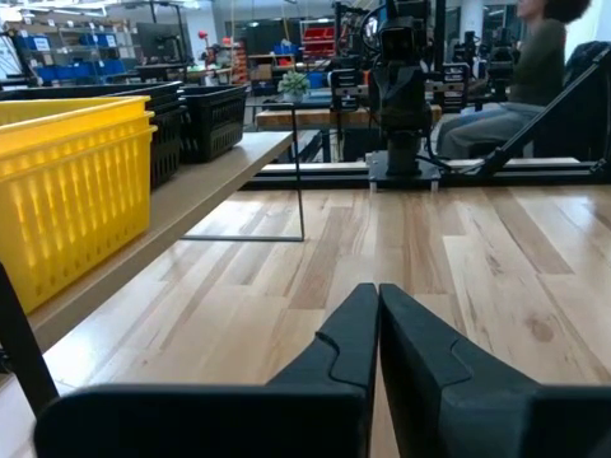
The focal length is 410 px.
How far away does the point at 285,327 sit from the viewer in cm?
39.4

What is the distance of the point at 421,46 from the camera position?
2.099 ft

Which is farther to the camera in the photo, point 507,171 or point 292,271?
point 507,171

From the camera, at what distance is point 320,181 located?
0.78m

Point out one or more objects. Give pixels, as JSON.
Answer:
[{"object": "seated person", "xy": [533, 64]}]

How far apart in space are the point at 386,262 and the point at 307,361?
1.442ft

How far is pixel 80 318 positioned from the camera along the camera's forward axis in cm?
18.6

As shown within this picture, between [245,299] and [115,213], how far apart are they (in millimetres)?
250

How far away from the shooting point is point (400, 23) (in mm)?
629

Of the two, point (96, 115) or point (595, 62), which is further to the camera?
point (595, 62)

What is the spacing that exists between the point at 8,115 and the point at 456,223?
51.2 centimetres

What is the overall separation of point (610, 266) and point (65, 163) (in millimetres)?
513

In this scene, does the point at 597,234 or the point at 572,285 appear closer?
the point at 572,285

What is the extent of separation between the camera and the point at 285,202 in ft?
2.36

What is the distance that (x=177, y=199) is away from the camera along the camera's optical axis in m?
0.29

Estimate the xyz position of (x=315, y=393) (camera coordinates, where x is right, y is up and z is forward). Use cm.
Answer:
(0.1, -1.4, 3.5)

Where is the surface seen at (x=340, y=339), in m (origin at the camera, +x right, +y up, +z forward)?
(0.006, -0.019, 0.071)

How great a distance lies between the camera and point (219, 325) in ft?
1.34
